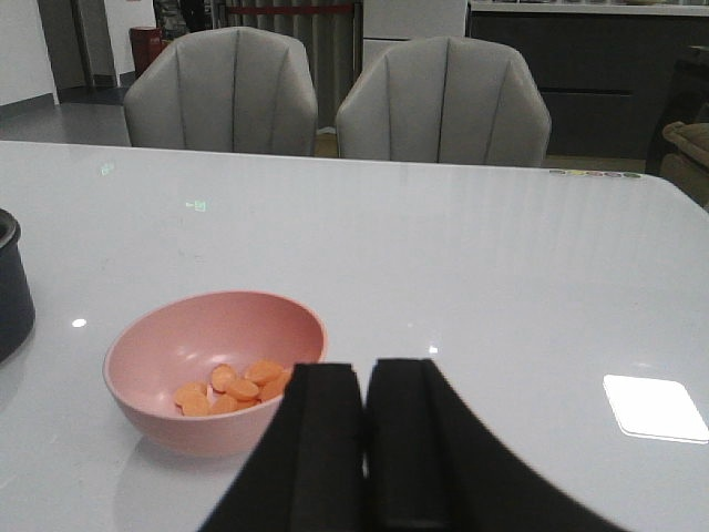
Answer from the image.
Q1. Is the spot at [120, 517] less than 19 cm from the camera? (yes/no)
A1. no

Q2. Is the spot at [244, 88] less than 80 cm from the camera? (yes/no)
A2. no

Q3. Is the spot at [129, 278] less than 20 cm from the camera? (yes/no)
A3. no

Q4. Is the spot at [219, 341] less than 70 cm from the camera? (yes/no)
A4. yes

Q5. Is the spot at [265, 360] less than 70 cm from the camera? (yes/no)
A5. yes

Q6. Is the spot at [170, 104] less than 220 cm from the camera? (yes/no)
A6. yes

